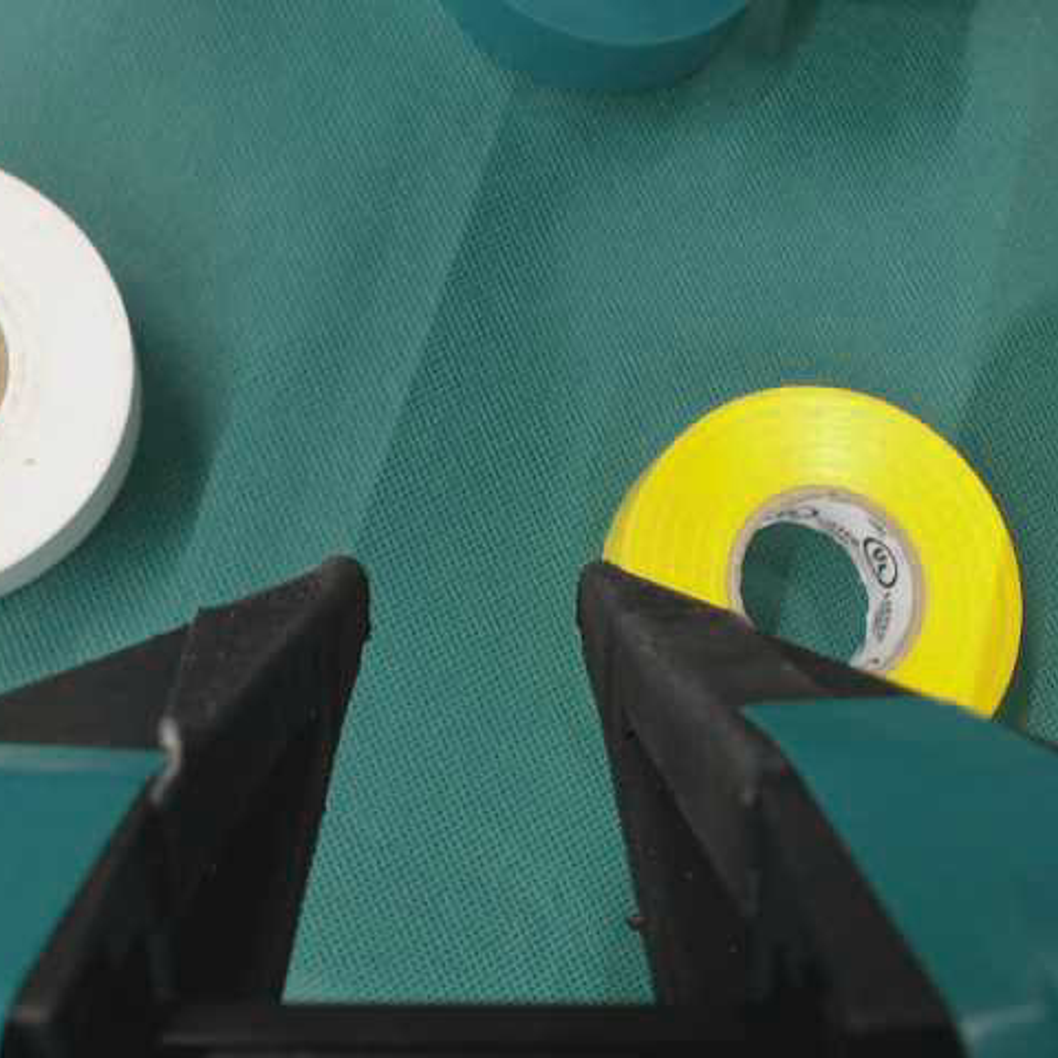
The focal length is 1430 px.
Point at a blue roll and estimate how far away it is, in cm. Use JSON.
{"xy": [594, 45], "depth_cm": 26.7}
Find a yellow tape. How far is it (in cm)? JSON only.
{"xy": [829, 461], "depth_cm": 25.7}
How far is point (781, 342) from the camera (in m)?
0.280
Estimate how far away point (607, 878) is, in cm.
25.3
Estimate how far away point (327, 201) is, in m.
0.269
